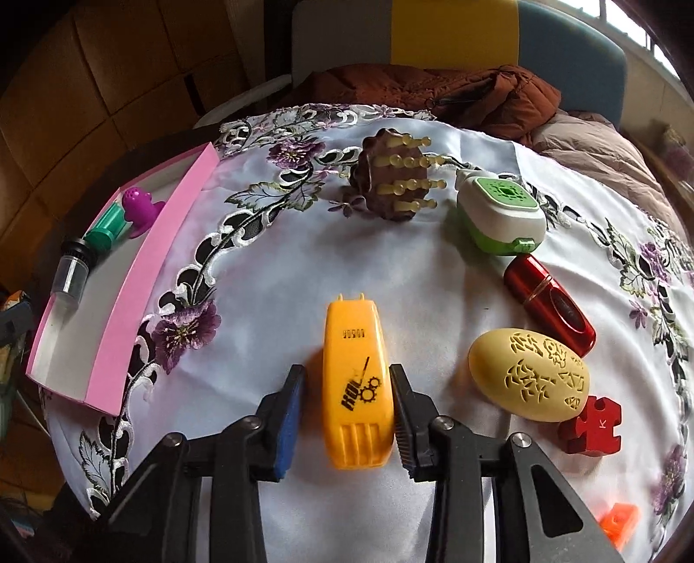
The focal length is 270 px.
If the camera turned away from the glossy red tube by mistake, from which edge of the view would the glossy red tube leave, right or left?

Right.

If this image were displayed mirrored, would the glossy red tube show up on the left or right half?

Left.

